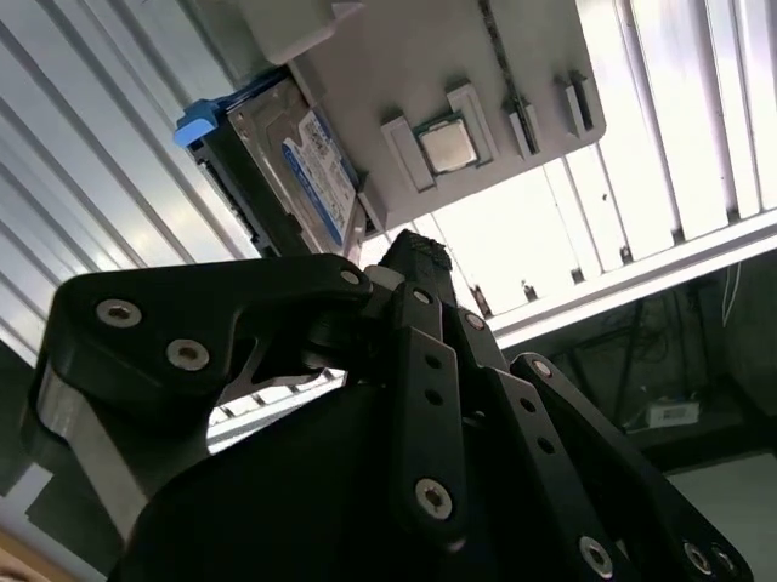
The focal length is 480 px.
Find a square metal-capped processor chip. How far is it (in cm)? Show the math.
Position in the image: (446, 142)
Endpoints: (438, 121), (456, 169)
Apparent size = sqrt((456 - 438)**2 + (169 - 121)**2) = 51 px
Actual size ~ 3.4 cm
Distance = focal length * actual size / apparent size = 480 * 3.4 / 51 = 32.0 cm
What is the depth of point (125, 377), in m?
0.069
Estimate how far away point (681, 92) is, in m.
0.318
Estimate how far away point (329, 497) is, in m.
0.068
